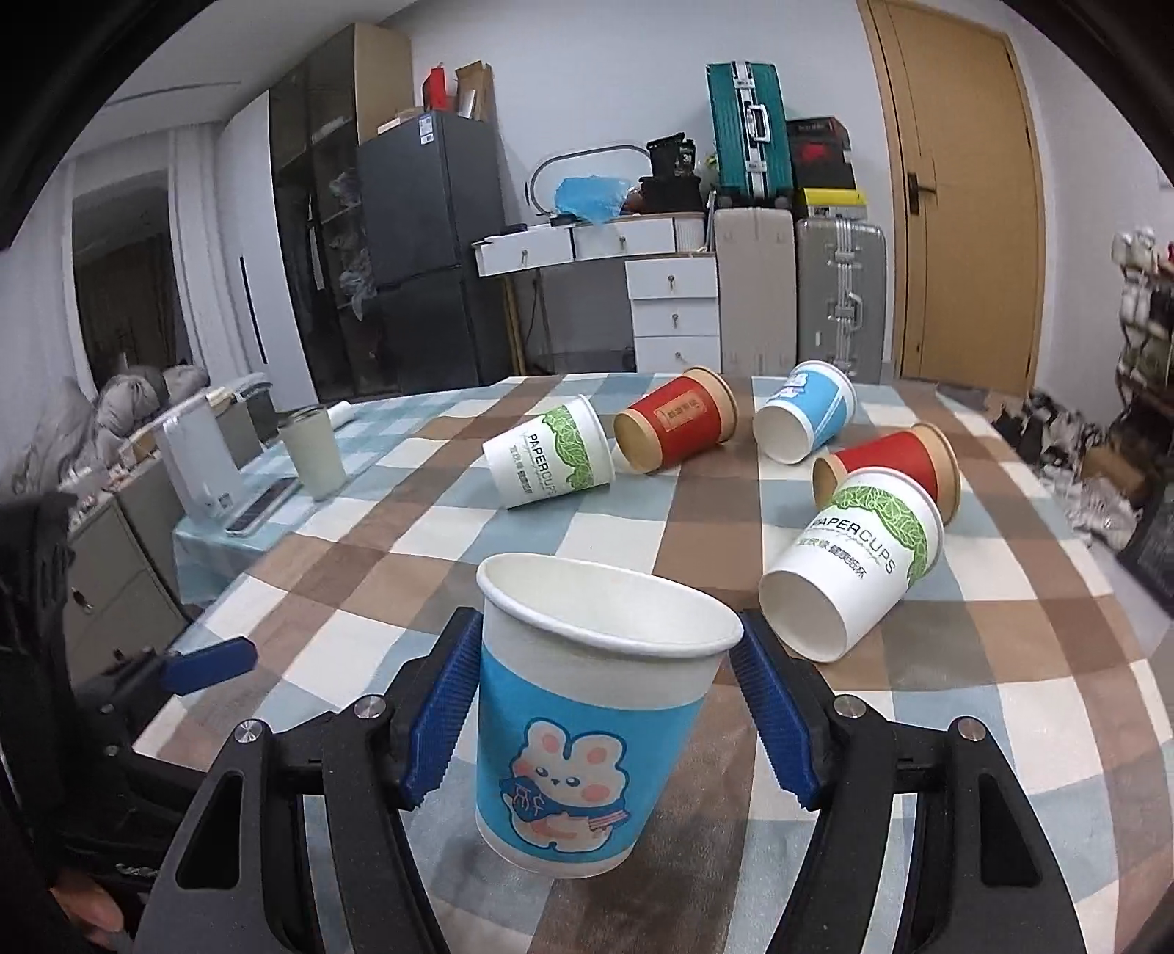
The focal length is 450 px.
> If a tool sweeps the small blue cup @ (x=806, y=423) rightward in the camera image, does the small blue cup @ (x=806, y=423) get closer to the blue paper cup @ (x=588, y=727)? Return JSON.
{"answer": "no"}
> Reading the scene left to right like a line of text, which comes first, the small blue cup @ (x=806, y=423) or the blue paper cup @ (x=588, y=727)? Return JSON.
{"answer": "the blue paper cup"}
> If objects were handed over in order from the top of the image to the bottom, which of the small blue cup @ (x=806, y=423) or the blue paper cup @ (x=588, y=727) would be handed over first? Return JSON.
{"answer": "the small blue cup"}
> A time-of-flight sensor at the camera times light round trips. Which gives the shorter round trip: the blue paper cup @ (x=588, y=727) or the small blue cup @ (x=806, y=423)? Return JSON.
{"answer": "the blue paper cup"}
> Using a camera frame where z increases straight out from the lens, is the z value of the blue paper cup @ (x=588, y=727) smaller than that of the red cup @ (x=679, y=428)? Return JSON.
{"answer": "yes"}
